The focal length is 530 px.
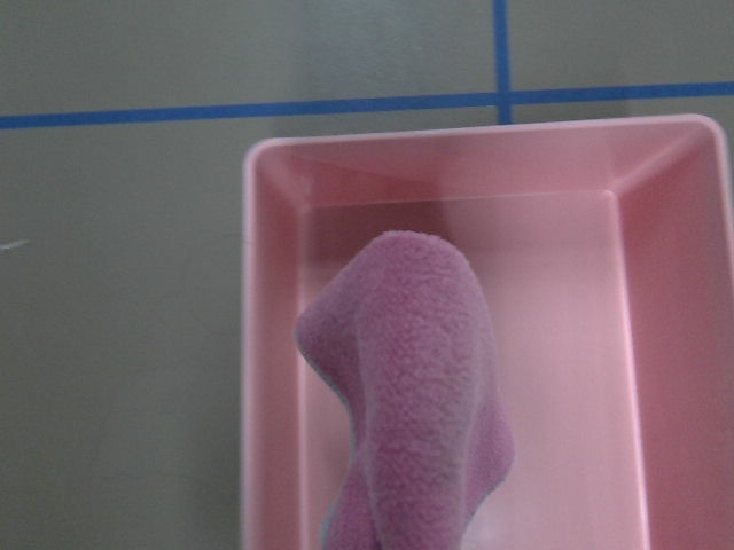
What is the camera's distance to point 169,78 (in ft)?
1.242

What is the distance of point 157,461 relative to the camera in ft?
1.171

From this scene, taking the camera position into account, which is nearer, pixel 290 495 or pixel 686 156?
pixel 686 156

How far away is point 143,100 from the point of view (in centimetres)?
37.7

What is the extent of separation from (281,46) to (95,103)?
0.139 metres

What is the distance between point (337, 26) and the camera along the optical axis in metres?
0.379

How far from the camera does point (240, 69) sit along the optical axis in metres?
0.378

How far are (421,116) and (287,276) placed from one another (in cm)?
14.6

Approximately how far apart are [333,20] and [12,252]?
11.00 inches

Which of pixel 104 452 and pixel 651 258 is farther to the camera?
pixel 104 452

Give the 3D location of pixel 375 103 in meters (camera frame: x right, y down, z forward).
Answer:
(0.005, -0.119, 0.373)

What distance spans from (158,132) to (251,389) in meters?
0.202

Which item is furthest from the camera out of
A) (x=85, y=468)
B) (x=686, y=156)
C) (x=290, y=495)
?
(x=85, y=468)

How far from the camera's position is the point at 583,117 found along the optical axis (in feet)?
1.211

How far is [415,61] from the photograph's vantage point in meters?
0.375

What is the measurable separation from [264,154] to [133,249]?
0.443ft

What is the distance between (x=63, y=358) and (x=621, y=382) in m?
0.377

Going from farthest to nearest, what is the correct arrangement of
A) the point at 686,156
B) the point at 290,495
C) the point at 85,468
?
the point at 85,468 → the point at 290,495 → the point at 686,156

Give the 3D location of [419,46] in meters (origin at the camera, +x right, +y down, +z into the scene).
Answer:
(0.036, -0.161, 0.376)

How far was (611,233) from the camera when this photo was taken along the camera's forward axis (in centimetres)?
36.3

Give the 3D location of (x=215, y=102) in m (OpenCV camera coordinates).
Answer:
(-0.109, -0.121, 0.376)

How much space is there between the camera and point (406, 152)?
0.991 feet
